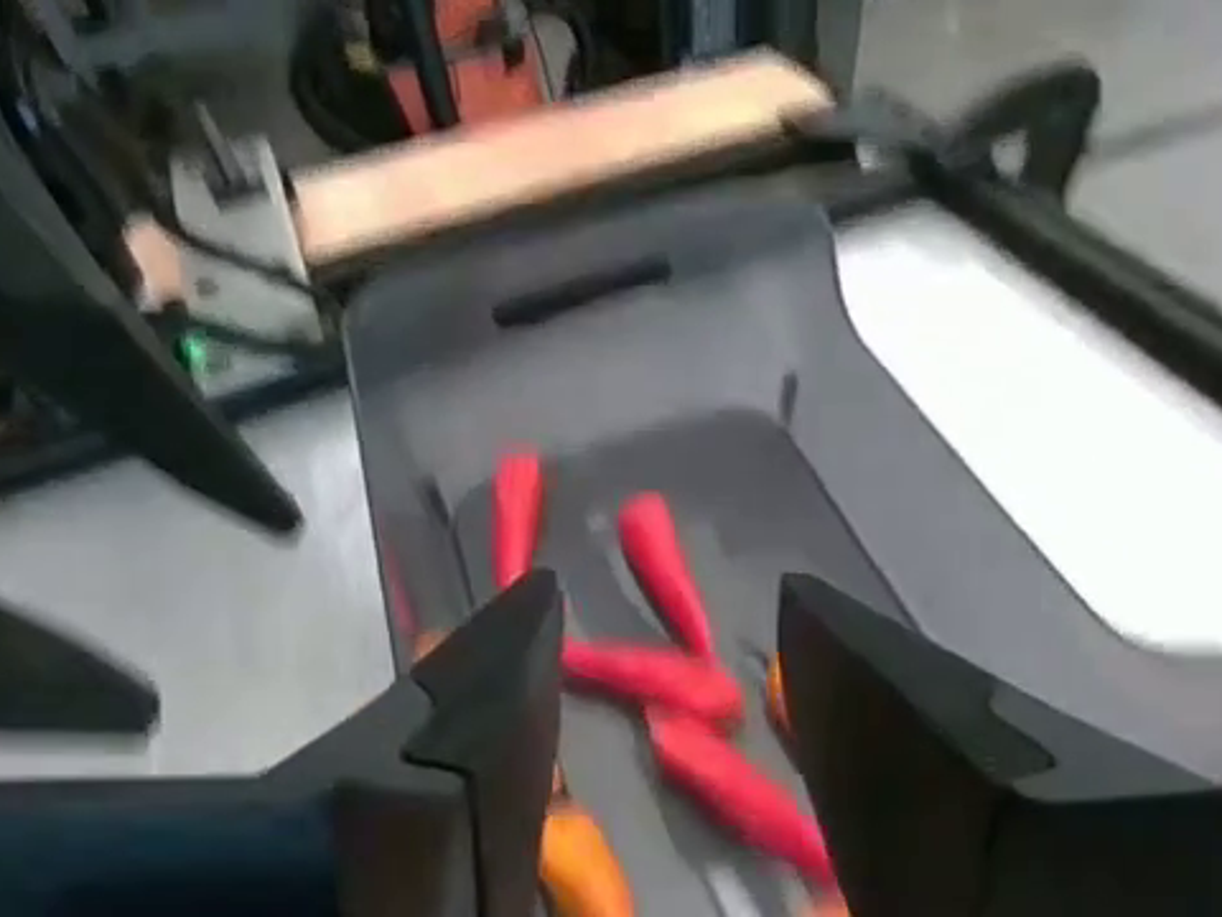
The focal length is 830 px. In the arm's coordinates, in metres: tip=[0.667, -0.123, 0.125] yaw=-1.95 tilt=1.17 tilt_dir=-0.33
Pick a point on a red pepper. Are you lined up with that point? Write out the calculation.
Red pepper: pixel (749, 801)
Spot straight below the gripper: (709, 908)
Gap right in the image: about 0.012 m
Gap up in the image: about 0.019 m
Image right, in the arm's axes = (cos(yaw), sin(yaw)) = (cos(-1.95), sin(-1.95)) = (-0.370, -0.929)
Image up, in the arm's axes = (-sin(yaw), cos(yaw)) = (0.929, -0.370)
Move = gap right * image right + gap up * image up = 0.012 * (-0.370, -0.929) + 0.019 * (0.929, -0.370) = (0.013, -0.018) m
Goal = tip + move = (0.667, -0.123) + (0.013, -0.018) = (0.680, -0.141) m
Length of the move = sqrt(0.013^2 + (-0.018)^2) = 0.022 m
Lined up (within 0.02 m)? 0.022 >= 0.02, so no
